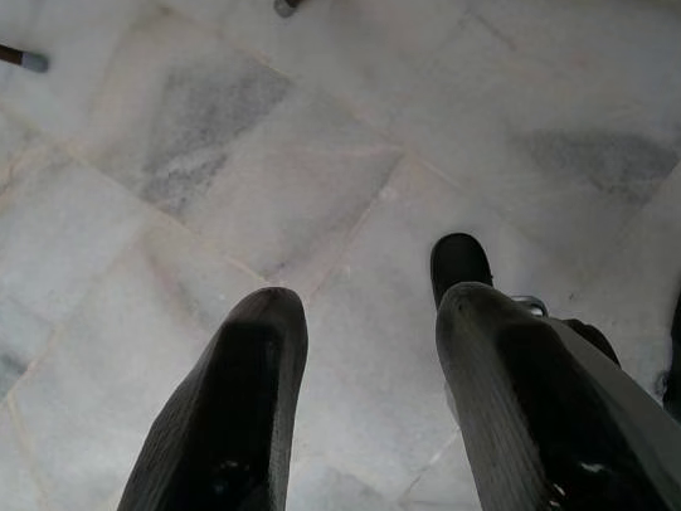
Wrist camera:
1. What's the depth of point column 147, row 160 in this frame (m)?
0.720 metres.
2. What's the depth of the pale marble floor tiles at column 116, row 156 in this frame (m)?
0.729 metres.
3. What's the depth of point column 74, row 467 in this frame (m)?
0.721 metres.
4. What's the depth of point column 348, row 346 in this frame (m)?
0.669 metres.
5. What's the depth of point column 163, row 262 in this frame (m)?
0.711 metres.
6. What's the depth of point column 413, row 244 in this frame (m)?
0.663 metres.
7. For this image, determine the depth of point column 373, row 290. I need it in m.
0.667 metres.
